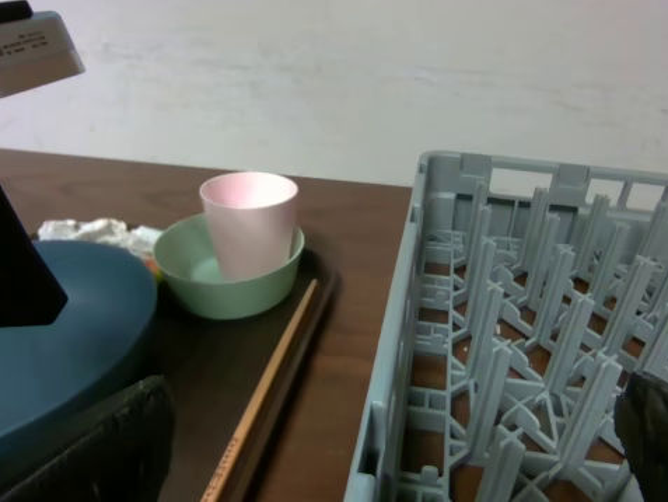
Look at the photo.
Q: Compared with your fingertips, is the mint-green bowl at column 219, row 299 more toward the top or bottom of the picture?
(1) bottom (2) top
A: (2)
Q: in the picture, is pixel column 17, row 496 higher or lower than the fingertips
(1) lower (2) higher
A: (1)
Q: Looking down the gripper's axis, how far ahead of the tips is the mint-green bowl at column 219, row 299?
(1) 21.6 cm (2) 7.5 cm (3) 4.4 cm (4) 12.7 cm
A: (1)
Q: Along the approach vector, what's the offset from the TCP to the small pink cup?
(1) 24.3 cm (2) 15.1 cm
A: (1)
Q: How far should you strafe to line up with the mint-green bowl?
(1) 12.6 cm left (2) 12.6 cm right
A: (1)
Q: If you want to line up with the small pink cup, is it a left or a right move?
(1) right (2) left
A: (2)
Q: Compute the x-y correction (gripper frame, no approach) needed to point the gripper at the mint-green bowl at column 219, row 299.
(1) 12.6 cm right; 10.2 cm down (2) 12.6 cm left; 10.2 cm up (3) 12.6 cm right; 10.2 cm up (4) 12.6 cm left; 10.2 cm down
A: (4)
